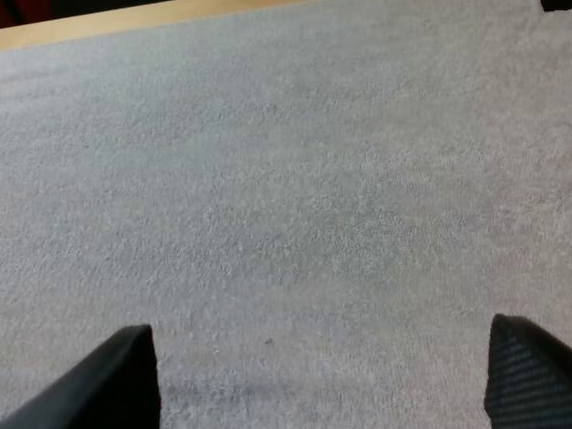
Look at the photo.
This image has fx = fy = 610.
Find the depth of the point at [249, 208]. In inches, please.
About 18.8 inches
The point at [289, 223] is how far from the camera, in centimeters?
About 45.7 centimeters
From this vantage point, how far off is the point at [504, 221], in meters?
About 0.416 meters
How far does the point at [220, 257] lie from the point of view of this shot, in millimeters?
About 449 millimeters
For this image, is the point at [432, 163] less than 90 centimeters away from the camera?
Yep
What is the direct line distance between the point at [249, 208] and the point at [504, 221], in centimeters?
About 18.7 centimeters
